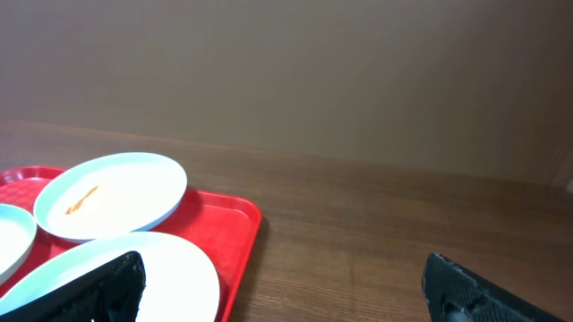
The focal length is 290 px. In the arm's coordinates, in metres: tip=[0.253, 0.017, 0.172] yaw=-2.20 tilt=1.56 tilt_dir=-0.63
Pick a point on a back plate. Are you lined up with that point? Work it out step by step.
Back plate: pixel (112, 196)
Spot straight below the gripper: below the picture
Gap right in the picture ≈ -0.231 m
Gap up in the picture ≈ 0.278 m
Picture right, in the arm's axes = (cos(yaw), sin(yaw)) = (cos(-2.20), sin(-2.20)) = (-0.589, -0.808)
Picture up, in the arm's axes = (-sin(yaw), cos(yaw)) = (0.808, -0.589)
Move = gap right × picture right + gap up × picture up = -0.231 × (-0.589, -0.808) + 0.278 × (0.808, -0.589) = (0.361, 0.023) m
New position = tip + move = (0.253, 0.017) + (0.361, 0.023) = (0.614, 0.040) m
Length of the move = √(0.361² + 0.023²) = 0.362 m
Lined up (within 0.02 m)? 0.362 ≥ 0.02, so no
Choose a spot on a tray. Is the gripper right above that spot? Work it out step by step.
Tray: pixel (235, 224)
Spot straight below the gripper: below the picture
Gap right in the picture ≈ -0.051 m
Gap up in the picture ≈ 0.246 m
Picture right, in the arm's axes = (cos(yaw), sin(yaw)) = (cos(-2.20), sin(-2.20)) = (-0.589, -0.808)
Picture up, in the arm's axes = (-sin(yaw), cos(yaw)) = (0.808, -0.589)
Move = gap right × picture right + gap up × picture up = -0.051 × (-0.589, -0.808) + 0.246 × (0.808, -0.589) = (0.229, -0.104) m
New position = tip + move = (0.253, 0.017) + (0.229, -0.104) = (0.482, -0.087) m
Length of the move = √(0.229² + (-0.104)²) = 0.252 m
Lined up (within 0.02 m)? 0.252 ≥ 0.02, so no
